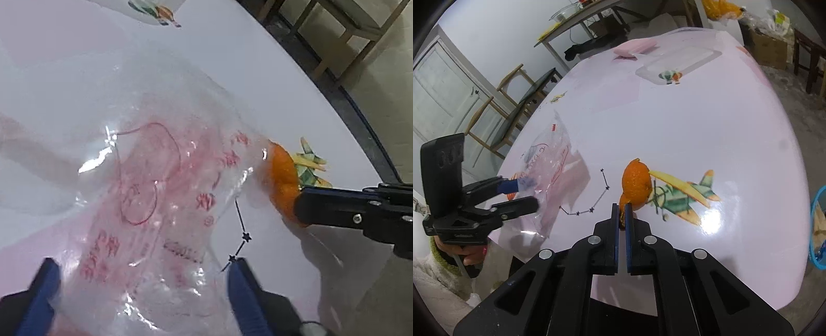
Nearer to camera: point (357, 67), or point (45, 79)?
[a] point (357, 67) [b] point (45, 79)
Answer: [b]
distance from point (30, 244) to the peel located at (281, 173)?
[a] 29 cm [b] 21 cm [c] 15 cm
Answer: [c]
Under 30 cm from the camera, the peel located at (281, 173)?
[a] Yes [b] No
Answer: [a]
